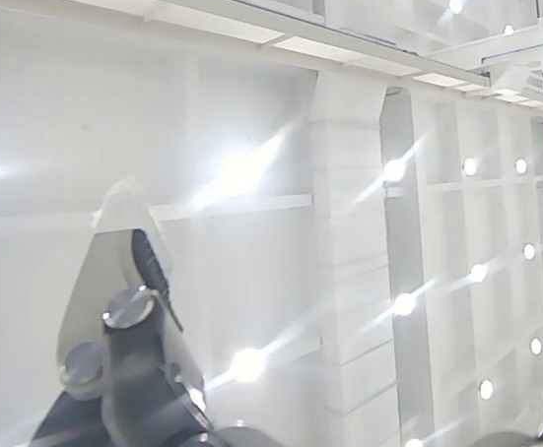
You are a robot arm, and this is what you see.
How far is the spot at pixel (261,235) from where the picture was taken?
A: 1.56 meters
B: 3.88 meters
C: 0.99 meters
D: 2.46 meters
B
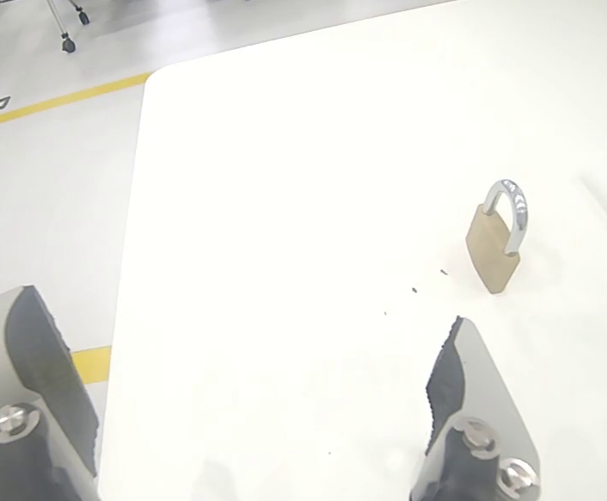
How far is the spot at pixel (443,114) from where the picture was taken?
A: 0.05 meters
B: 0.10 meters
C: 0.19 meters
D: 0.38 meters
D
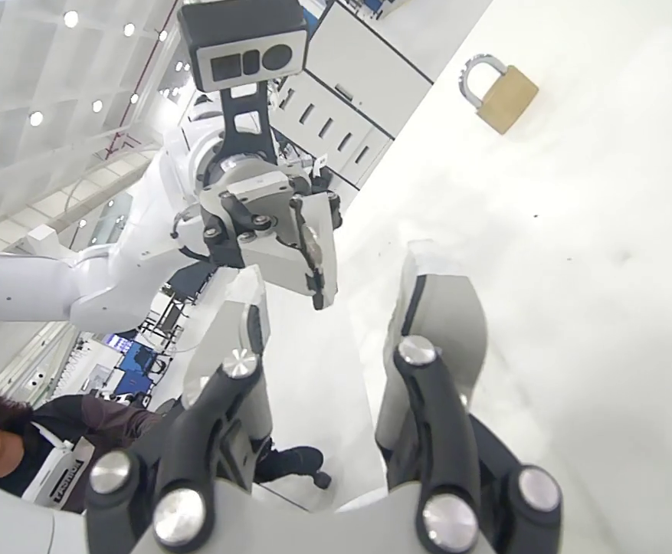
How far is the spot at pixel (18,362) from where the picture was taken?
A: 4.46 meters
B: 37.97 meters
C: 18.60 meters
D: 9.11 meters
A
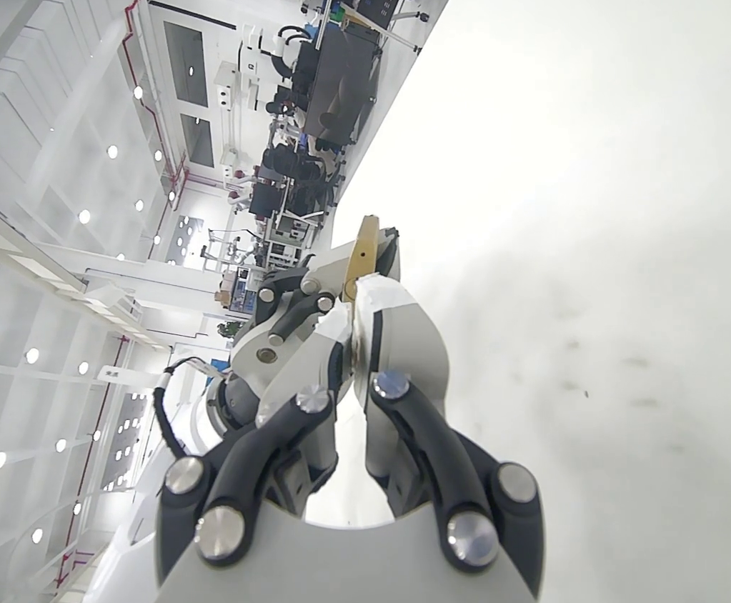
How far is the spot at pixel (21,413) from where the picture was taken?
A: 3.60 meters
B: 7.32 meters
A
